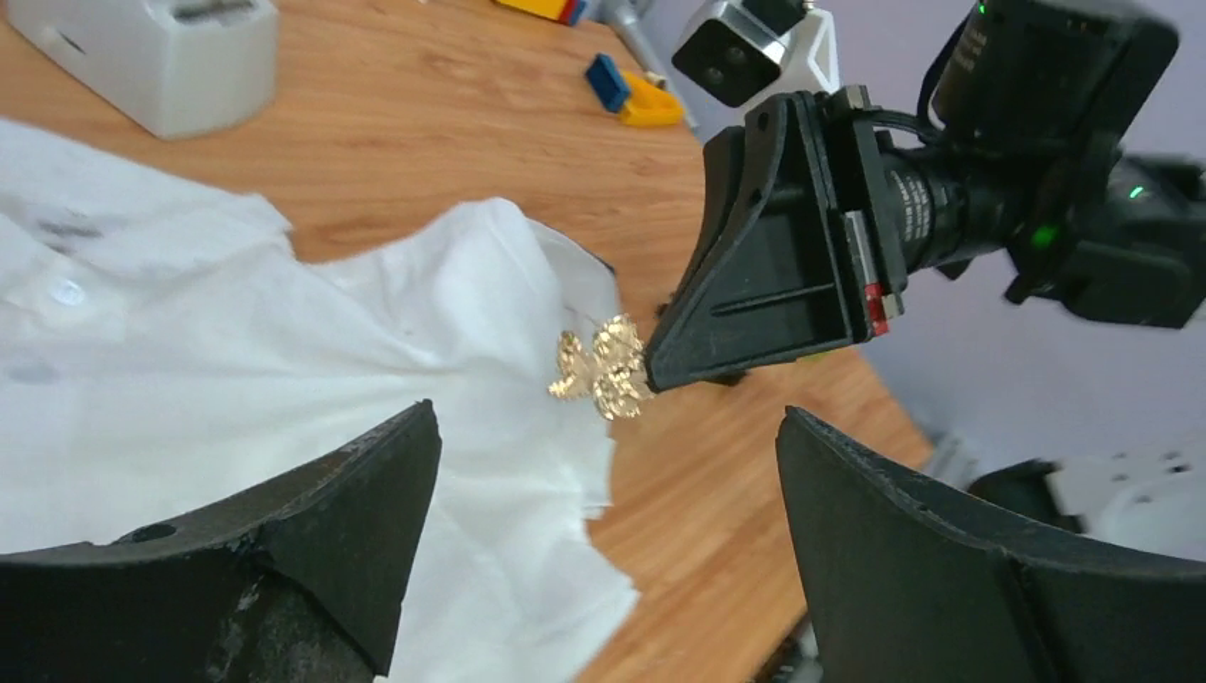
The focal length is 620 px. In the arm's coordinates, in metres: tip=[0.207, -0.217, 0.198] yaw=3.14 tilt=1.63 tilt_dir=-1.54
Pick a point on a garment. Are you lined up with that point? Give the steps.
Garment: pixel (206, 356)
Where the gripper would land if it went straight down: (376, 636)
Offset right in the picture ≈ -0.107 m
Offset up in the picture ≈ 0.087 m
Picture right, in the arm's axes = (cos(yaw), sin(yaw)) = (cos(3.14), sin(3.14)) = (-1.000, 0.002)
Picture up, in the arm's axes = (-sin(yaw), cos(yaw)) = (-0.002, -1.000)
Move = offset right × picture right + offset up × picture up = -0.107 × (-1.000, 0.002) + 0.087 × (-0.002, -1.000) = (0.107, -0.087) m
Target = tip + move = (0.207, -0.217) + (0.107, -0.087) = (0.314, -0.304) m
Length of the move = √(0.107² + (-0.087)²) = 0.138 m
Lined up (within 0.02 m)? 0.138 ≥ 0.02, so no
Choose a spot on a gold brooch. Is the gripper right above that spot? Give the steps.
Gold brooch: pixel (605, 376)
Where the gripper would land if it went straight down: (376, 636)
Offset right in the picture ≈ 0.026 m
Offset up in the picture ≈ 0.055 m
Picture right, in the arm's axes = (cos(yaw), sin(yaw)) = (cos(3.14), sin(3.14)) = (-1.000, 0.002)
Picture up, in the arm's axes = (-sin(yaw), cos(yaw)) = (-0.002, -1.000)
Move = offset right × picture right + offset up × picture up = 0.026 × (-1.000, 0.002) + 0.055 × (-0.002, -1.000) = (-0.026, -0.055) m
Target = tip + move = (0.207, -0.217) + (-0.026, -0.055) = (0.181, -0.272) m
Length of the move = √((-0.026)² + (-0.055)²) = 0.061 m
Lined up (within 0.02 m)? 0.061 ≥ 0.02, so no
